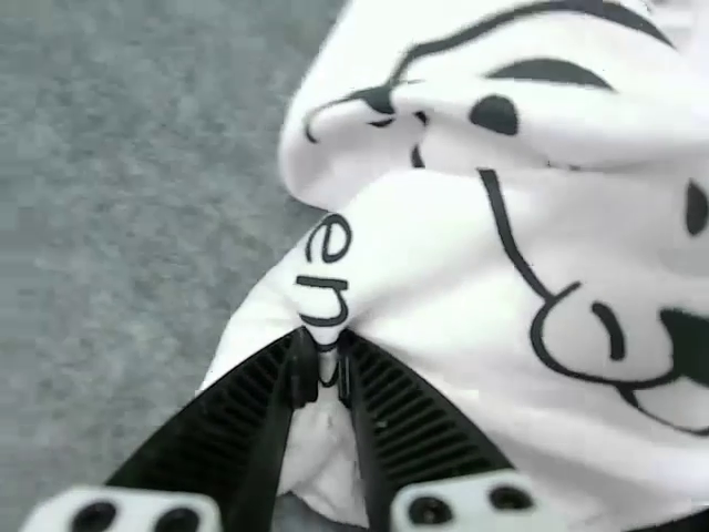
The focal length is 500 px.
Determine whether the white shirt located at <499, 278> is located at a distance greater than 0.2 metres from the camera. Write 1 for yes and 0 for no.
0

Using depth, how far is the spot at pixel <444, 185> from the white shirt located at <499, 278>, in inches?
Around 1.1 inches

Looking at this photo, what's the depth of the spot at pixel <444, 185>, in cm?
Around 12.7 centimetres

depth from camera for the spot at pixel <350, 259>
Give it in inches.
Around 4.9 inches

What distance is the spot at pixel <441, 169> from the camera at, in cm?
Around 13.0 centimetres

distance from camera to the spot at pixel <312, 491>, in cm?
Around 12.3 centimetres

